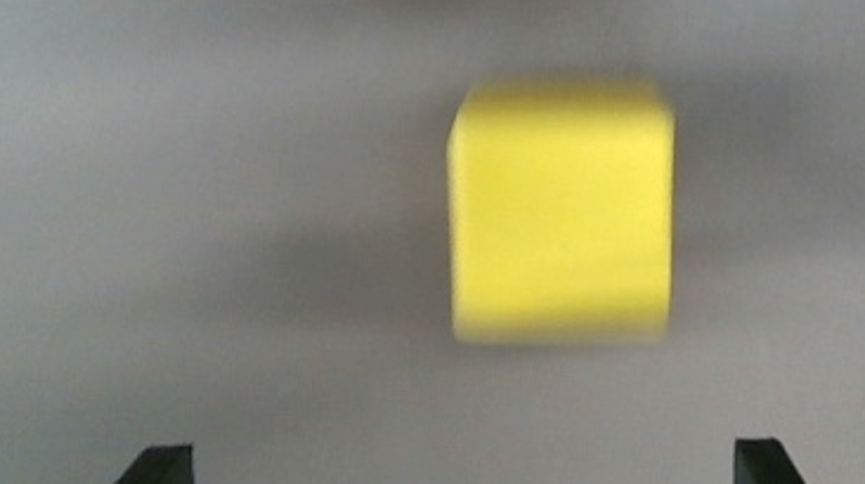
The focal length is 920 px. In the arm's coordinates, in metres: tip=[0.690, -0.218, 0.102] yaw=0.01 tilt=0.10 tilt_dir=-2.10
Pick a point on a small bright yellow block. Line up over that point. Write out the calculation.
Small bright yellow block: at (558, 166)
Spot straight below the gripper: (488, 336)
Gap right in the image ≈ 0.016 m
Gap up in the image ≈ 0.042 m
Image right, in the arm's axes = (cos(yaw), sin(yaw)) = (cos(0.01), sin(0.01)) = (1.000, 0.010)
Image up, in the arm's axes = (-sin(yaw), cos(yaw)) = (-0.010, 1.000)
Move = gap right × image right + gap up × image up = 0.016 × (1.000, 0.010) + 0.042 × (-0.010, 1.000) = (0.016, 0.042) m
Goal = tip + move = (0.690, -0.218) + (0.016, 0.042) = (0.706, -0.176) m
Distance to move = √(0.016² + 0.042²) = 0.045 m
Lined up already (within 0.02 m)? 0.045 ≥ 0.02, so no
